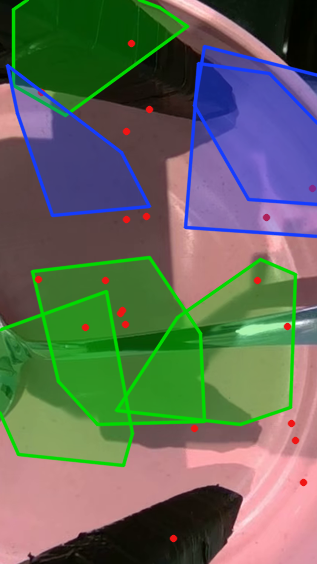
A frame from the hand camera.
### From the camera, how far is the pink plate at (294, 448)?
14.7 centimetres.

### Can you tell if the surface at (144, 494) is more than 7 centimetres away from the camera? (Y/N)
Y.

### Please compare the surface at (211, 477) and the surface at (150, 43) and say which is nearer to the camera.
The surface at (150, 43).

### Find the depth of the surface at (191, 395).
15.1 centimetres.

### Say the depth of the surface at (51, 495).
16.2 centimetres.

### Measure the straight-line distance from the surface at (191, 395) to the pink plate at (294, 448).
3.5 centimetres.

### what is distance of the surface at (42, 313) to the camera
15.1 centimetres.

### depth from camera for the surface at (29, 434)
16.0 centimetres.

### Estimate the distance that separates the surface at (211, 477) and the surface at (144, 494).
2.2 centimetres.

